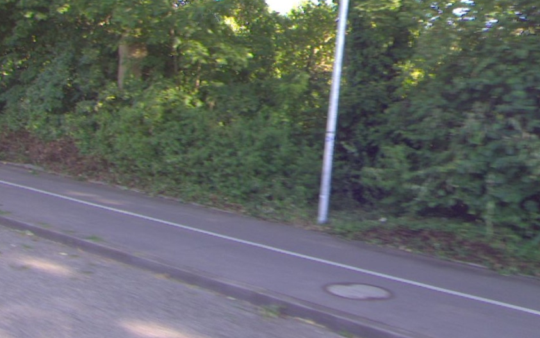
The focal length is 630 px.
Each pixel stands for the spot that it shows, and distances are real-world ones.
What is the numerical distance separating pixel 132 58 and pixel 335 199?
664 centimetres

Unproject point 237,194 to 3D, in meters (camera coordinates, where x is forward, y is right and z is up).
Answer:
(12.25, -0.56, -0.46)

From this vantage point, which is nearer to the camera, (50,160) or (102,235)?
(102,235)

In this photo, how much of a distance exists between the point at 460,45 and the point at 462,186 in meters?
2.70

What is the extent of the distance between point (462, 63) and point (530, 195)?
94.3 inches

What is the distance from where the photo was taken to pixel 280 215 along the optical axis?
11.5 meters

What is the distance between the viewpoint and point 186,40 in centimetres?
1391

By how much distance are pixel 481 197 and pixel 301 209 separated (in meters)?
3.39

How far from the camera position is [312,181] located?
11608 millimetres

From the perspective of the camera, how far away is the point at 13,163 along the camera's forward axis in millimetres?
17590

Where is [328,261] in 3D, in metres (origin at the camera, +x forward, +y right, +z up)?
(8.22, 0.76, -1.16)

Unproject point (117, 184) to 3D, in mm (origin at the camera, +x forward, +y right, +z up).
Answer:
(14455, -3110, -310)

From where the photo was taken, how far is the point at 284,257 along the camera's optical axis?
843 centimetres

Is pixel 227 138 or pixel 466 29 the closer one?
pixel 466 29

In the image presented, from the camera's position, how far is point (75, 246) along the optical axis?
8.73 m

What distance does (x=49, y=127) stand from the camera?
1656 centimetres

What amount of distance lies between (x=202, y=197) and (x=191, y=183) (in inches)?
18.1

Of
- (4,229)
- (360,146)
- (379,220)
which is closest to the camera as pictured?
(4,229)

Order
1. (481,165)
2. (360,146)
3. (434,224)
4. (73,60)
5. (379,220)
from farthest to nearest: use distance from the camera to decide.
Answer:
1. (73,60)
2. (360,146)
3. (379,220)
4. (434,224)
5. (481,165)

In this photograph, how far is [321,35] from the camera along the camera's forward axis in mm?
20471

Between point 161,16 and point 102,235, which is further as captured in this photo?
point 161,16

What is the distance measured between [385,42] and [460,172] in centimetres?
496

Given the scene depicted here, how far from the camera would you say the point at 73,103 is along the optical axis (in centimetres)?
1950
